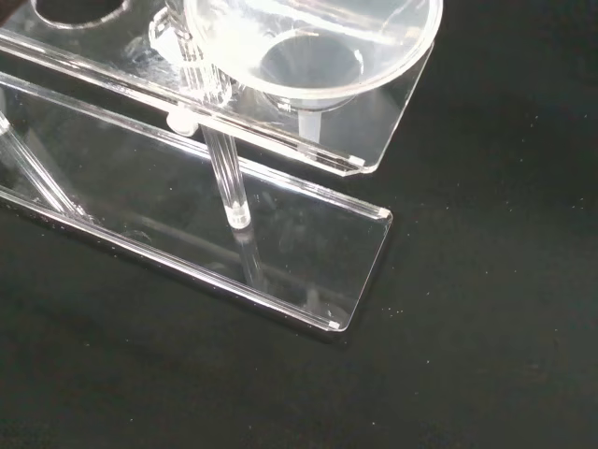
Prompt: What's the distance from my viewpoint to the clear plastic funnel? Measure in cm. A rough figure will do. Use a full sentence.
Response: Seen from the camera, the clear plastic funnel lies at a depth of 24 cm.

